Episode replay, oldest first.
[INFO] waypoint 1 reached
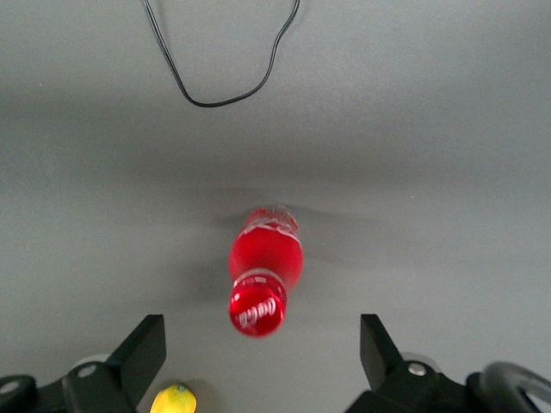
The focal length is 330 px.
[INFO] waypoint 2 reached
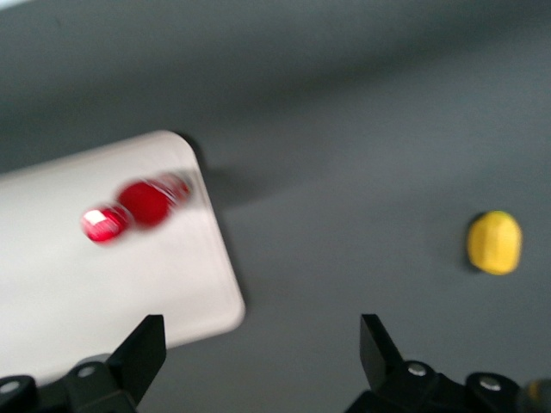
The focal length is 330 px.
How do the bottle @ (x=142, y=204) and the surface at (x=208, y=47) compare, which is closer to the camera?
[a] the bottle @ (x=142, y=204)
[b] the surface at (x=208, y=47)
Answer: a
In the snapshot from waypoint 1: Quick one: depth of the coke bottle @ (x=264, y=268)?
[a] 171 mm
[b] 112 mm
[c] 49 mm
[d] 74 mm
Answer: a
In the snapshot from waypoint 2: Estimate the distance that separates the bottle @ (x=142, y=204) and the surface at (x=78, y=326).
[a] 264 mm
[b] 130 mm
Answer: a
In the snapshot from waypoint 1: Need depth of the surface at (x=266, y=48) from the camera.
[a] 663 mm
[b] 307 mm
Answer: b
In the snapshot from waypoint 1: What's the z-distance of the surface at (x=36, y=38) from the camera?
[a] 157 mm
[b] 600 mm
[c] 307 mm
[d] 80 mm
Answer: c
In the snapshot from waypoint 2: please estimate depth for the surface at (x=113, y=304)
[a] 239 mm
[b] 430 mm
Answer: b
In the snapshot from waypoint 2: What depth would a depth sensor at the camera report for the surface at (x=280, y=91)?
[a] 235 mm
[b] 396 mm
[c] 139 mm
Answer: b
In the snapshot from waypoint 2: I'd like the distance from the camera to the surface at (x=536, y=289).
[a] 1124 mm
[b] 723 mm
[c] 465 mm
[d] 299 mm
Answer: c
